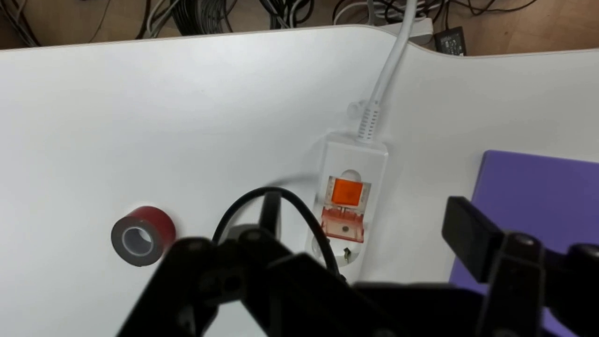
From this photo, how wide is the orange switch? Use cm. A rough figure will do.

2 centimetres

camera to the orange switch distance pls
Use cm. A rough figure will do.

27 centimetres

